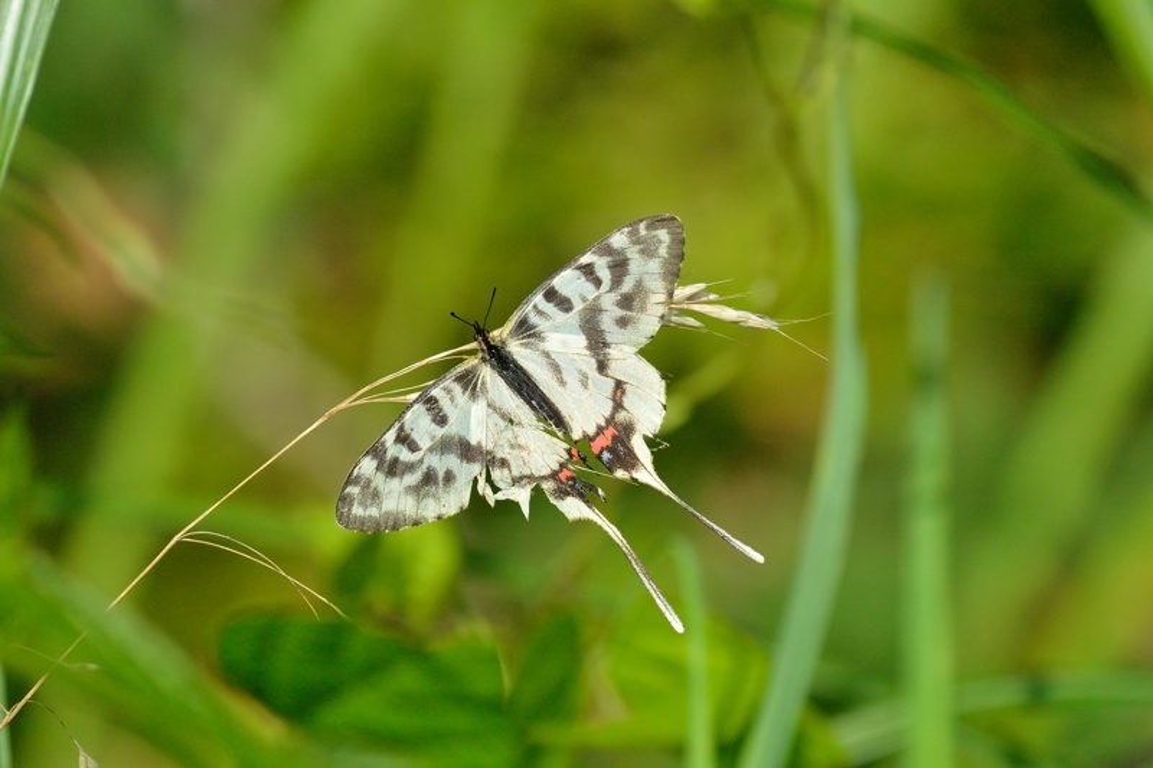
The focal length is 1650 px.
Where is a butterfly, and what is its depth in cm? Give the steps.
Location: (548, 401)
Edges: (366, 530), (699, 288)
Size in pixels = √((699 − 366)² + (530 − 288)²) = 412 px
True size ≈ 5.4 cm
Distance = focal length × true size ÷ size in pixels = 1650 × 5.4 ÷ 412 = 21.6 cm
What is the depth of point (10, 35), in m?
0.194
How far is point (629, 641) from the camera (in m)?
0.228
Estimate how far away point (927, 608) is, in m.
0.231
